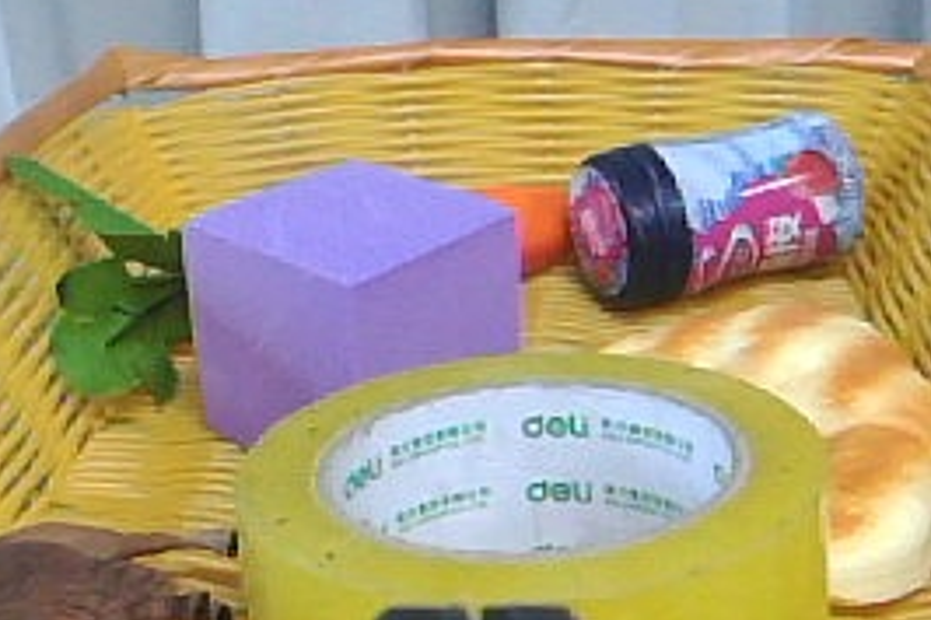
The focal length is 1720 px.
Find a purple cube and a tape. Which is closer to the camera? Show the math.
Purple cube: pixel (351, 274), depth ≈ 39.4 cm
Tape: pixel (638, 495), depth ≈ 35.4 cm
Comparison: 35.4 < 39.4
Closer: tape
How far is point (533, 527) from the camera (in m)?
0.365
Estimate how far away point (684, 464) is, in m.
0.342
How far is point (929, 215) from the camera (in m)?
0.494
